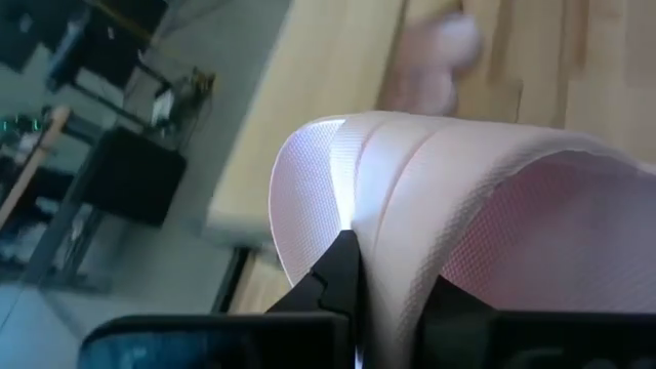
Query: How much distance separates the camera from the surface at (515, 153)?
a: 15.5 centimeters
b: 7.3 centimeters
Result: b
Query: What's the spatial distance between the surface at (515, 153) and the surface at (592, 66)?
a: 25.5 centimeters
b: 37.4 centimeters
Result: b
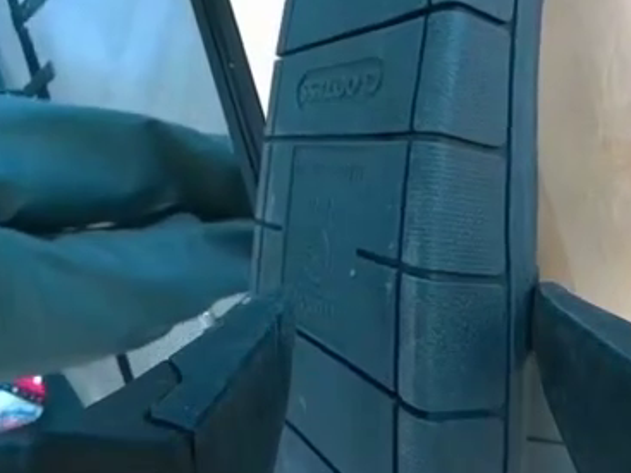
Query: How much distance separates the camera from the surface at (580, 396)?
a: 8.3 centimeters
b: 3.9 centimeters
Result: a
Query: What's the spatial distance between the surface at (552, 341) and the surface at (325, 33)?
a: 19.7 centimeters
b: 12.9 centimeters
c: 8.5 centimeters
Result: c
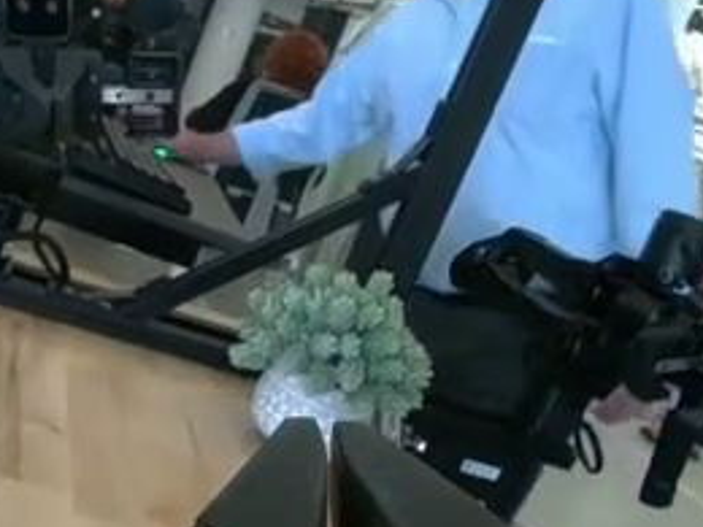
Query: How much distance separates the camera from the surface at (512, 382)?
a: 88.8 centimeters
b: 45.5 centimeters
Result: a
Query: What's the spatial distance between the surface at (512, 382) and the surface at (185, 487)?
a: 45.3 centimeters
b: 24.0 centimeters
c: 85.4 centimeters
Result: a
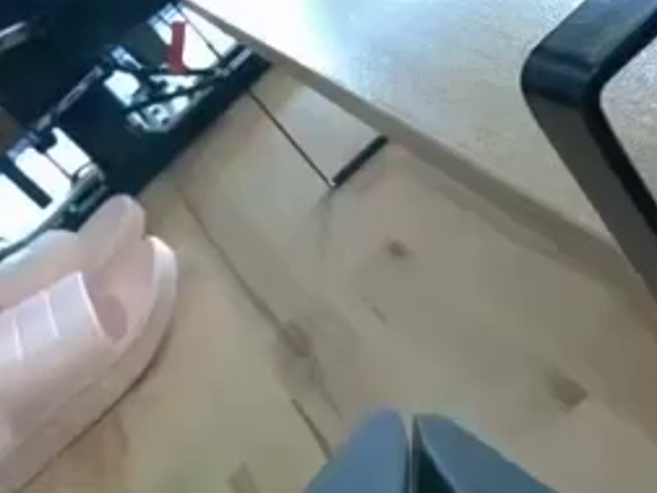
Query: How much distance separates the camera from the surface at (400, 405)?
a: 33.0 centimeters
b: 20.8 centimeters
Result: a
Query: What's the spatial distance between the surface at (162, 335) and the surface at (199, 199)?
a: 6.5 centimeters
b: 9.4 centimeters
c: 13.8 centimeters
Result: c
